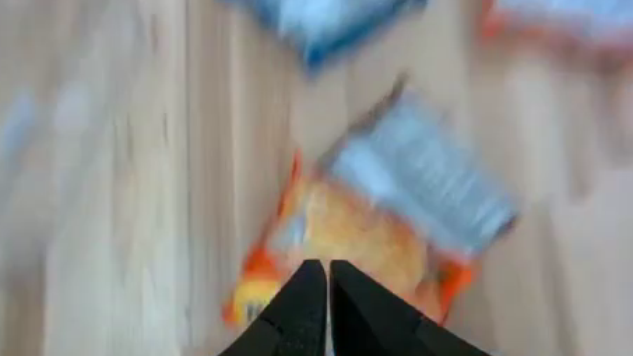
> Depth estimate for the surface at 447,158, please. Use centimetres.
33.6cm
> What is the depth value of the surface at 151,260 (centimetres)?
31.6cm
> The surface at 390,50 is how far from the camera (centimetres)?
38.2cm
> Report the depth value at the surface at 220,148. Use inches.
13.5in
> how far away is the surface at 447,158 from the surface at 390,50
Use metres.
0.107m
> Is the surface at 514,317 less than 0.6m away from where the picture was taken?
yes
